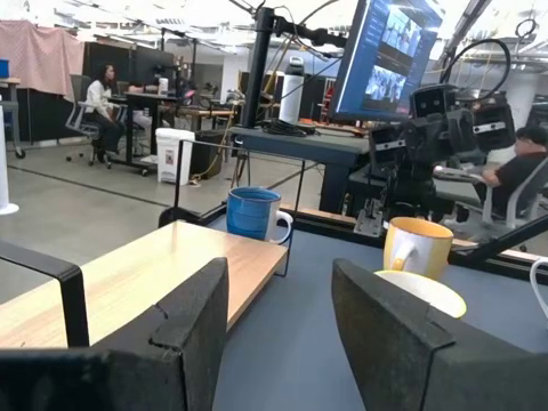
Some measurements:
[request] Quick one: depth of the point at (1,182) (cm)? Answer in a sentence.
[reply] In camera coordinates, the point at (1,182) has a depth of 261 cm.
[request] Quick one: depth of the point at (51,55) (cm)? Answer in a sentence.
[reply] As far as I can tell, the point at (51,55) is 367 cm from the camera.
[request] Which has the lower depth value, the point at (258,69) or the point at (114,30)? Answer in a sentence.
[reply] Measured from the camera, the closer of the point at (258,69) and the point at (114,30) is the point at (258,69).
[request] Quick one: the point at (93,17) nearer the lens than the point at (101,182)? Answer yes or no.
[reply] No
